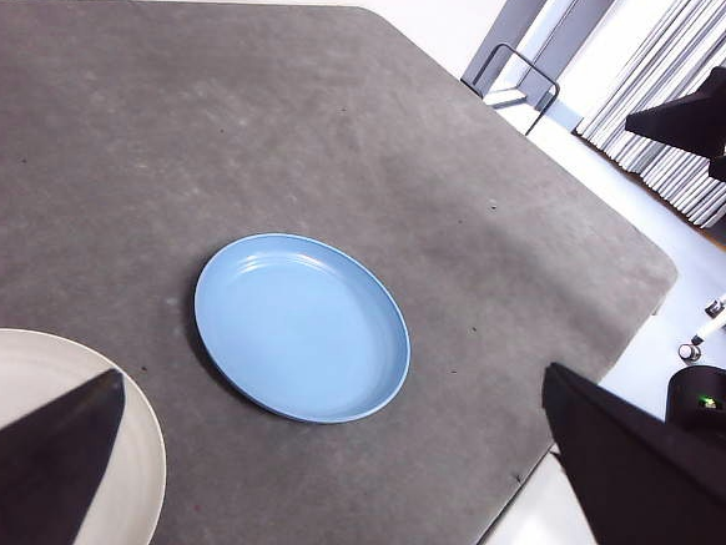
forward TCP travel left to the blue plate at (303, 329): 343 millimetres
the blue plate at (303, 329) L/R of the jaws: left
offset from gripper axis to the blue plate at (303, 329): left: 30 millimetres, then down: 177 millimetres
